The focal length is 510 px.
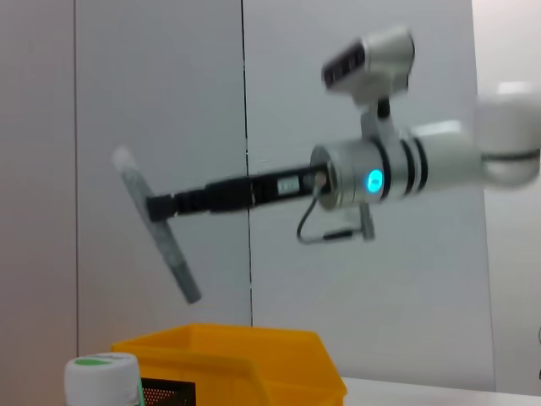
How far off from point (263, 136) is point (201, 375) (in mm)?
535

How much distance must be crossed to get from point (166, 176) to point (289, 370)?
32.5 centimetres

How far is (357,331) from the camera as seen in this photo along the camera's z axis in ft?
2.818

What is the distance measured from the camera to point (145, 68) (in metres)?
0.727

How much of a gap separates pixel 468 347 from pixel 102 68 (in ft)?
2.148

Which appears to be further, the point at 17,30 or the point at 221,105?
the point at 221,105

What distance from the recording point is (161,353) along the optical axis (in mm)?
525

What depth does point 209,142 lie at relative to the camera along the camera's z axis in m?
0.851

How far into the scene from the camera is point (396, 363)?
32.67 inches

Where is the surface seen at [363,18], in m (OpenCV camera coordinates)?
(0.167, -0.320, 0.885)

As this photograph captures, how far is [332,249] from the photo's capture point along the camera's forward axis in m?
0.885

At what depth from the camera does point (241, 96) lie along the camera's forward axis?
959 millimetres

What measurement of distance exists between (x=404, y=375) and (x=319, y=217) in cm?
28.8

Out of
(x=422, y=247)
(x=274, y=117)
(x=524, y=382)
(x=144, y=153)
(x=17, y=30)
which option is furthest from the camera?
(x=524, y=382)

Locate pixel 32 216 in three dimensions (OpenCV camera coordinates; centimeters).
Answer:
(-24.5, 1.2, 54.8)

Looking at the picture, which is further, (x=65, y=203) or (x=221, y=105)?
(x=221, y=105)

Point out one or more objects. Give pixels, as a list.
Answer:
- grey art knife (166, 247)

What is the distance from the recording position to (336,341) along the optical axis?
873mm
